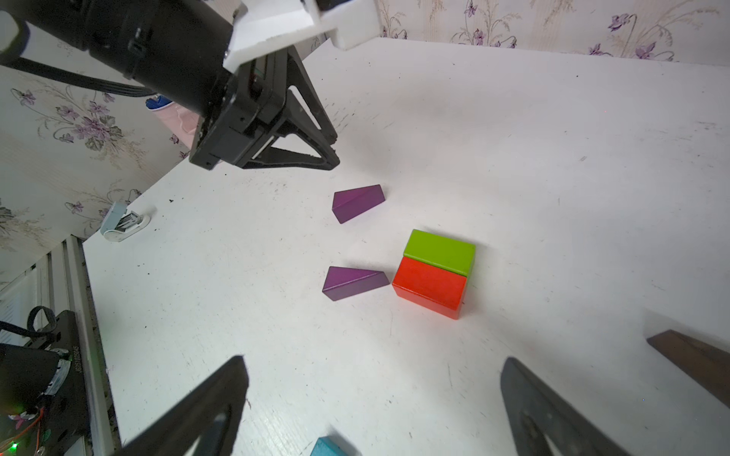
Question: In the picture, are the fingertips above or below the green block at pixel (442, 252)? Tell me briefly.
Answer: The fingertips appear below the green block at pixel (442, 252) in the picture.

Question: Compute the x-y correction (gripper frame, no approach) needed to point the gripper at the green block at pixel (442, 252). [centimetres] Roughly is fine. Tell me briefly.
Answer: It's 7 centimetres right and 4 centimetres down.

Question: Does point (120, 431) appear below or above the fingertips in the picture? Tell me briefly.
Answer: Point (120, 431) appears below the fingertips in the picture.

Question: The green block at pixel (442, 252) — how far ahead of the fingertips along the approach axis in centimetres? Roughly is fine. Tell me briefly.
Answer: Something like 14 centimetres.

